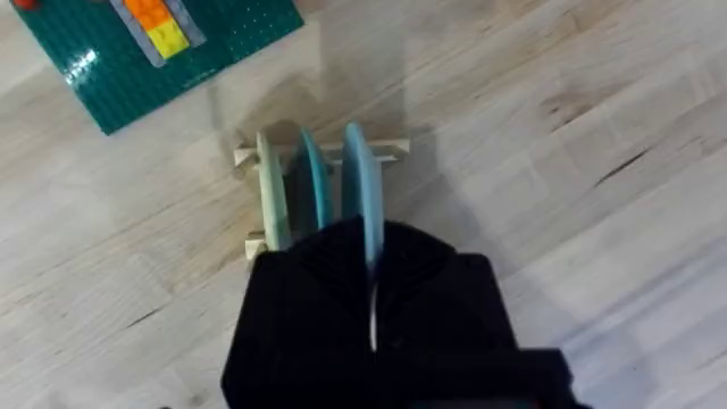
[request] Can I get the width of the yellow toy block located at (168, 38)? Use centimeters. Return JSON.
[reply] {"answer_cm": 1.6}
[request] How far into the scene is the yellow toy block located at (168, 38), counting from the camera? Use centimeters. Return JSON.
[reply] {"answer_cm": 22.2}
